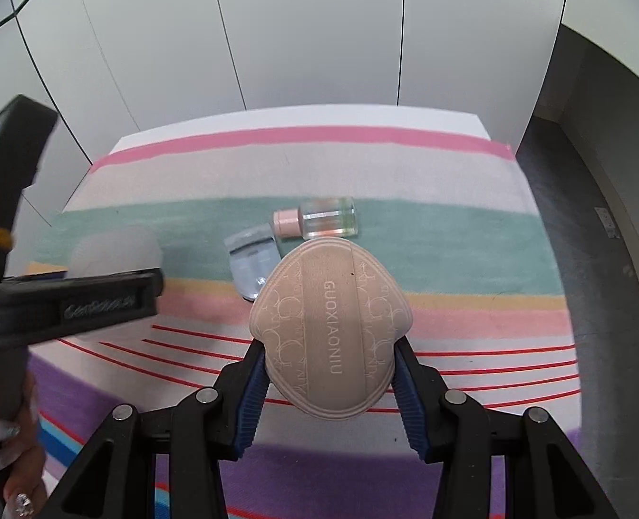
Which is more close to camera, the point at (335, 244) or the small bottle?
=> Of the point at (335, 244) and the small bottle, nearest the camera position is the point at (335, 244).
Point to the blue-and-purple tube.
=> I don't see any blue-and-purple tube in this image.
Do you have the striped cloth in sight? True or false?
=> true
